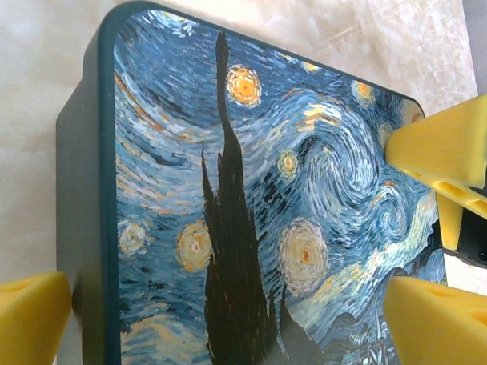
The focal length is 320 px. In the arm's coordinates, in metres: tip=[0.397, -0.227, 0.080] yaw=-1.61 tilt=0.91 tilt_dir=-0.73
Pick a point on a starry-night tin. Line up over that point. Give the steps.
Starry-night tin: pixel (239, 222)
Going straight down, the gripper lands at: (228, 290)
Offset right in the picture ≈ -0.006 m, after correcting for the viewing angle (in raw pixels, the point is right of the landing spot)
Offset up in the picture ≈ 0.020 m
Picture right, in the arm's axes = (cos(yaw), sin(yaw)) = (cos(-1.61), sin(-1.61)) = (-0.039, -0.999)
Picture up, in the arm's axes = (-sin(yaw), cos(yaw)) = (0.999, -0.039)
Move = offset right * picture right + offset up * picture up = -0.006 * (-0.039, -0.999) + 0.020 * (0.999, -0.039) = (0.020, 0.005) m
Goal = tip + move = (0.397, -0.227) + (0.020, 0.005) = (0.417, -0.222) m
Distance to move = sqrt(0.020^2 + 0.005^2) = 0.021 m
Lined up already (within 0.02 m)? 0.021 >= 0.02, so no
